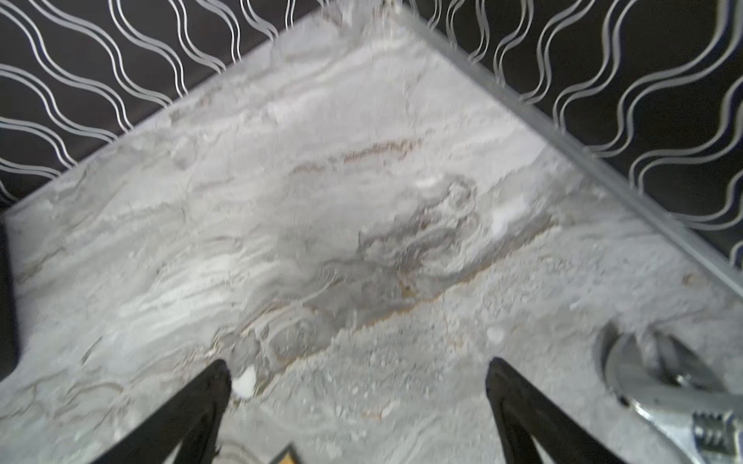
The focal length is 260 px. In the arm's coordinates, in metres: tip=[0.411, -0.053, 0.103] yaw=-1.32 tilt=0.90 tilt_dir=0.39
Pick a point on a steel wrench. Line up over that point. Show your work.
Steel wrench: at (664, 386)
Spot straight below the gripper: (383, 365)
Error right in the image ~ 0.156 m
Error up in the image ~ -0.006 m
Image right, in the arm's axes = (cos(yaw), sin(yaw)) = (cos(-1.32), sin(-1.32)) = (0.248, -0.969)
Image up, in the arm's axes = (-sin(yaw), cos(yaw)) = (0.969, 0.248)
Move = error right * image right + error up * image up = 0.156 * (0.248, -0.969) + (-0.006) * (0.969, 0.248) = (0.033, -0.153) m
Goal = tip + move = (0.411, -0.053) + (0.033, -0.153) = (0.444, -0.206) m
Distance to move = sqrt(0.033**2 + (-0.153)**2) = 0.157 m
Lined up before the move (within 0.02 m)? 0.157 >= 0.02, so no
